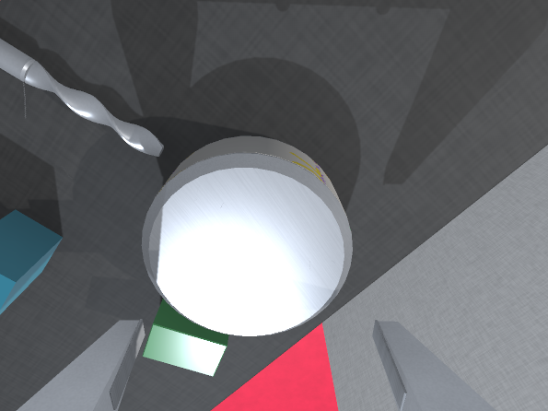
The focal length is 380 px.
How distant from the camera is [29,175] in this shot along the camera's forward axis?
169 millimetres

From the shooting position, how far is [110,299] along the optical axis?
0.197 m

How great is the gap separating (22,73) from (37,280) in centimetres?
10.6

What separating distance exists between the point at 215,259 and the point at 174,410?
0.470 feet

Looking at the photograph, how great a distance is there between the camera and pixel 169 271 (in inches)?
5.88

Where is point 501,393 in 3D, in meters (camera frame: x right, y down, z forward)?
(0.266, 0.220, 0.440)

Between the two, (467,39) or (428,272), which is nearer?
(467,39)

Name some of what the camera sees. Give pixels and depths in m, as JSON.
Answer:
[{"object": "can", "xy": [248, 238], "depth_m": 0.144}, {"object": "block", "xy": [184, 342], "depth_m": 0.169}]

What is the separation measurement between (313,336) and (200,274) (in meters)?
1.218

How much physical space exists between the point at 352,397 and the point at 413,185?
53.8 cm

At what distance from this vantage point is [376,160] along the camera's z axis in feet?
0.554

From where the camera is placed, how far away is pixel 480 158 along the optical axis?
0.169m

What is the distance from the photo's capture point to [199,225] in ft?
0.464

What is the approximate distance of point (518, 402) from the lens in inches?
16.56

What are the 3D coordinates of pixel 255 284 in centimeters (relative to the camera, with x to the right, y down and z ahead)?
(-0.8, 3.2, 15.2)

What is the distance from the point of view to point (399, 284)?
0.697 metres

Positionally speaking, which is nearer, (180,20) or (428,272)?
(180,20)
